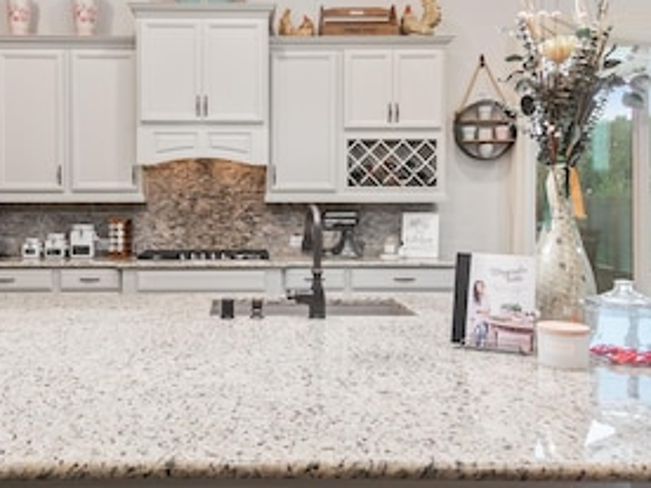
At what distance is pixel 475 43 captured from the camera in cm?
470

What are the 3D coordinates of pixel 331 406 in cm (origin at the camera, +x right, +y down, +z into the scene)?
(0, 29, 127)

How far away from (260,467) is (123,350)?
0.76 meters

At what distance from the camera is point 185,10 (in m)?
4.03

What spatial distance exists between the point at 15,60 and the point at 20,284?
1.44 m

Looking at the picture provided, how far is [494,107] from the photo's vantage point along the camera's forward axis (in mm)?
4729

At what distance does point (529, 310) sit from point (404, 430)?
692 millimetres

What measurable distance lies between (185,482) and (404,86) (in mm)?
3456

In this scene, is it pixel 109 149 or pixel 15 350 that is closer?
pixel 15 350

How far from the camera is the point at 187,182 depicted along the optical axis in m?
4.58

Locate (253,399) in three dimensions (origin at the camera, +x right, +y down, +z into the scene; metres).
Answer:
(-0.14, 0.29, 1.30)

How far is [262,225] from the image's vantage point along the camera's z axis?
15.4 ft

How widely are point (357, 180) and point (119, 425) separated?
3.46 m

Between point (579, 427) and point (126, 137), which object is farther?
point (126, 137)

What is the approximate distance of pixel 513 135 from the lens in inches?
185

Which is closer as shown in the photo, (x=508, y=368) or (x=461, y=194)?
(x=508, y=368)

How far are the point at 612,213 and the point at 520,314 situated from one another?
3.79 metres

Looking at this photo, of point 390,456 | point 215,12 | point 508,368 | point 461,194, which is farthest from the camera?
point 461,194

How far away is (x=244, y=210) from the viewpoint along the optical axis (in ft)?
15.3

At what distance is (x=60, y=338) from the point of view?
5.74 ft

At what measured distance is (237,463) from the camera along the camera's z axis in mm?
1008

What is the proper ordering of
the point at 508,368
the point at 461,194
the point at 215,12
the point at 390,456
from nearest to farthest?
the point at 390,456, the point at 508,368, the point at 215,12, the point at 461,194

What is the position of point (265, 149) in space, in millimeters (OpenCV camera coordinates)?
(-398, -610, 4262)
